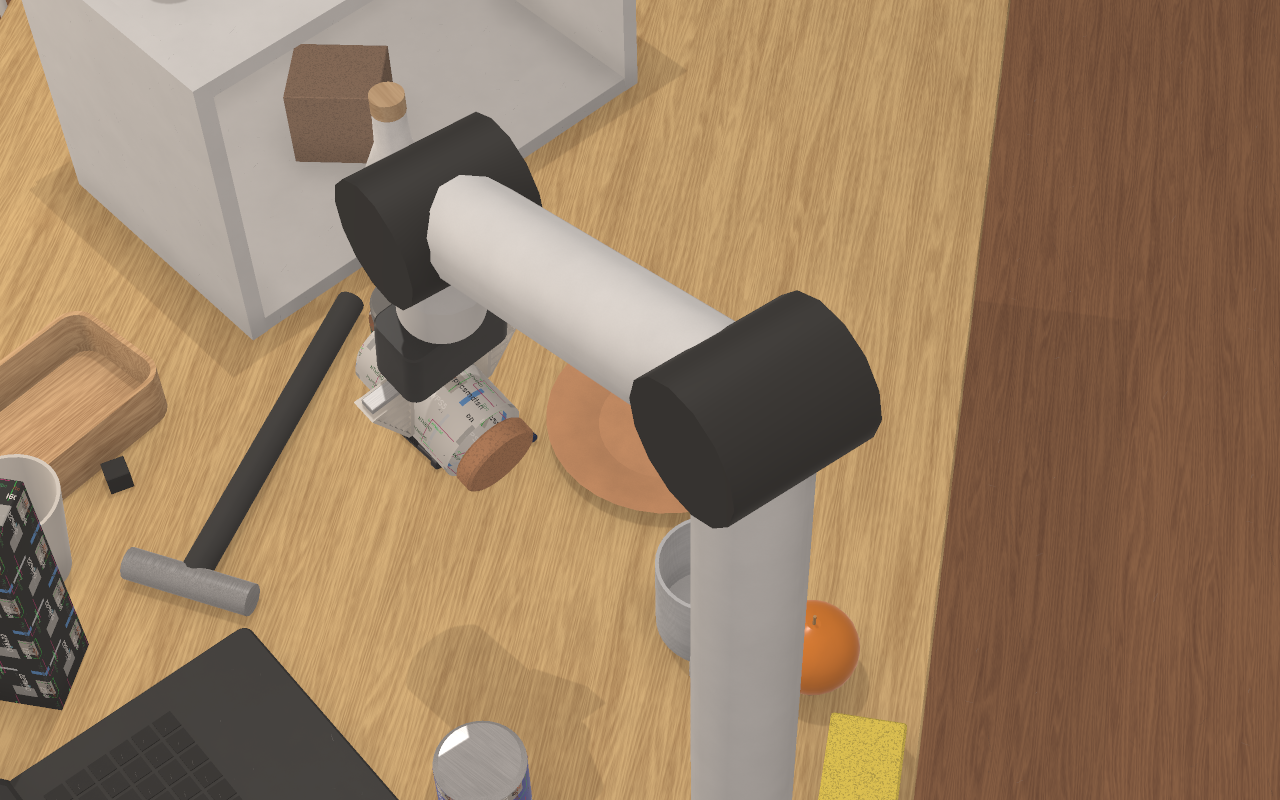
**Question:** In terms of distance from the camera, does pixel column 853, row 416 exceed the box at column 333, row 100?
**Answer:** no

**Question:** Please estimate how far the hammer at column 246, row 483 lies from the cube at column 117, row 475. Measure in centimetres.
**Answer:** 11

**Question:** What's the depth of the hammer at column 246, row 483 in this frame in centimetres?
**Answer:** 177

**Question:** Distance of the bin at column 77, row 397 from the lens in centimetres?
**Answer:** 185

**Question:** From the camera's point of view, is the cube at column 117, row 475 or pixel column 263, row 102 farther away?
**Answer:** pixel column 263, row 102

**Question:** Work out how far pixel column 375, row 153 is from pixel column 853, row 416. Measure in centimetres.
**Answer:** 84

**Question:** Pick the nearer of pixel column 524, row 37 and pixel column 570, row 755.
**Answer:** pixel column 570, row 755

